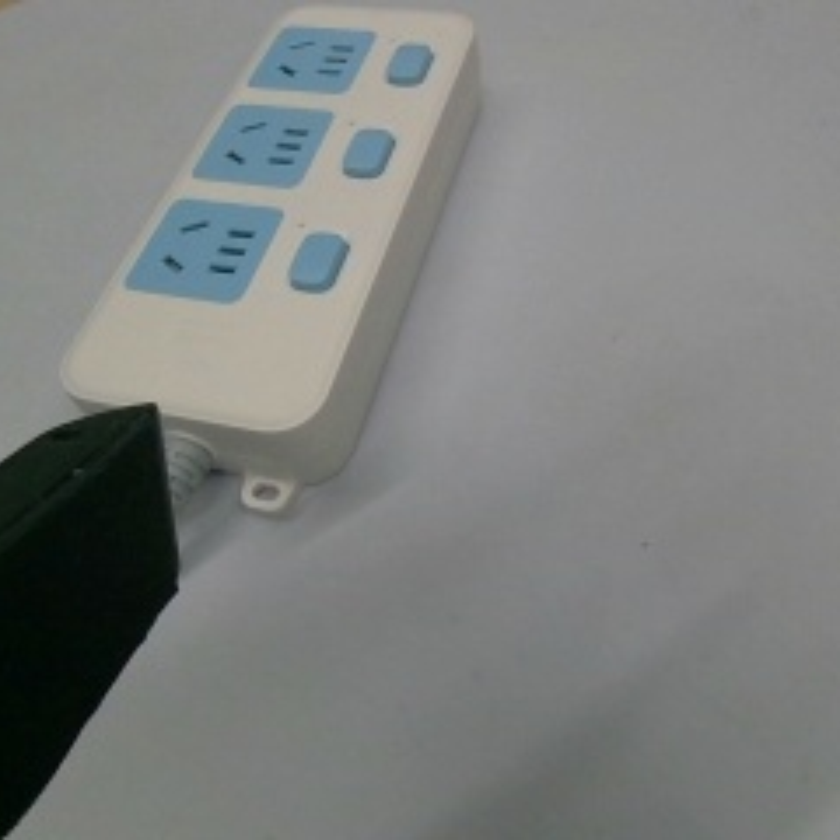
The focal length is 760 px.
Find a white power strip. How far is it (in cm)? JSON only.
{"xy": [243, 323], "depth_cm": 18.7}
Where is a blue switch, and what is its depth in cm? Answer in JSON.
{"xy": [323, 250], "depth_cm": 19.4}
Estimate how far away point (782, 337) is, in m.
0.206
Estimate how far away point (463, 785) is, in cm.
15.5
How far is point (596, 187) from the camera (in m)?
0.242
